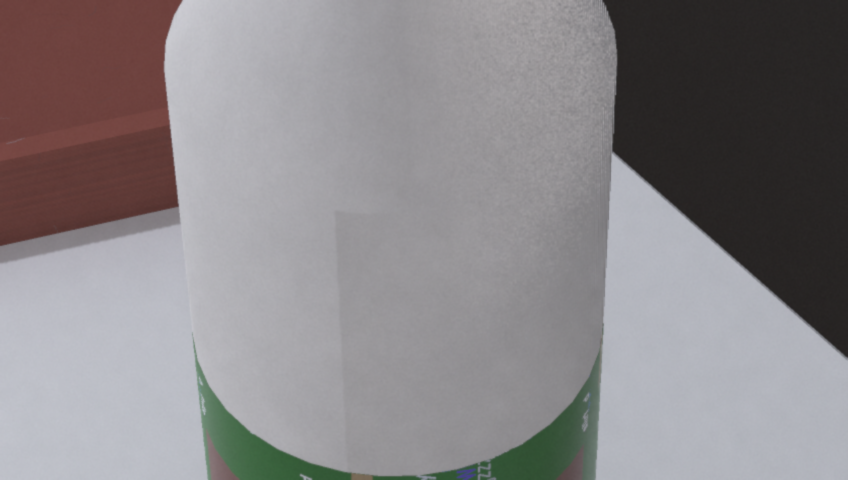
Q: Is the gap between the camera and the surface at 618,215 smaller than 100 centimeters?
A: Yes.
Q: Let me know the depth of the surface at 41,1. A rough figure will do.
A: Looks like 91 centimeters.
Q: Distance from camera: which is greater, the surface at 37,39 or the surface at 367,157?
A: Probably the surface at 37,39.
Q: How far is the surface at 664,425 to the surface at 367,157? A rough figure will do.
A: Around 29 centimeters.
Q: depth from camera for the surface at 624,200
A rough figure will do.
A: About 85 centimeters from the camera.
Q: Where along the depth axis is the surface at 549,62, counting from the camera? A rough figure will do.
A: 53 centimeters from the camera.
